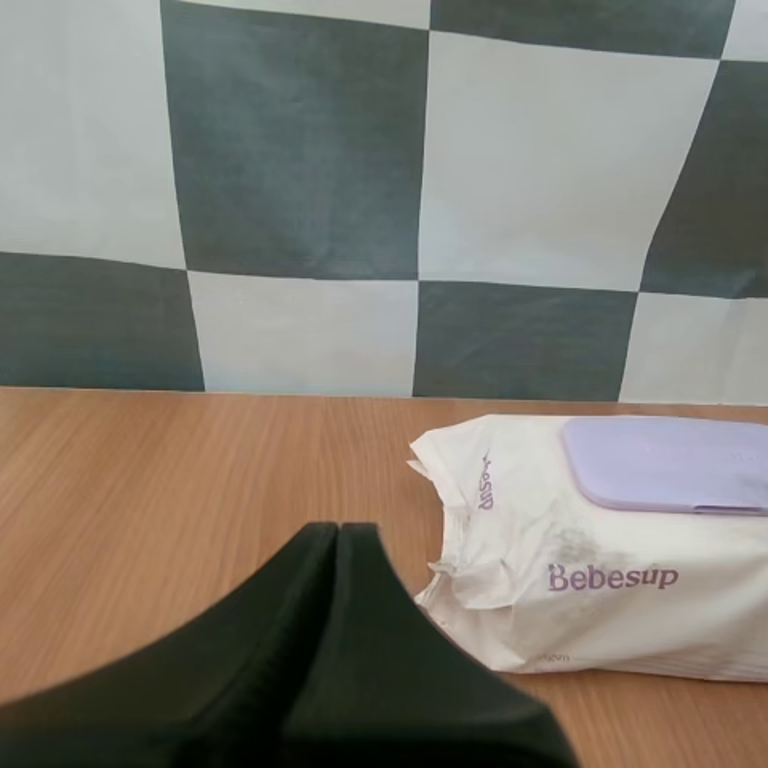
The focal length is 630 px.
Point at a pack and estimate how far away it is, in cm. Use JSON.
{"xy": [669, 560], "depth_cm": 23.4}
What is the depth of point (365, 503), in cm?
35.4
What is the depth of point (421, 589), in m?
0.298
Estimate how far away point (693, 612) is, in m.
0.238
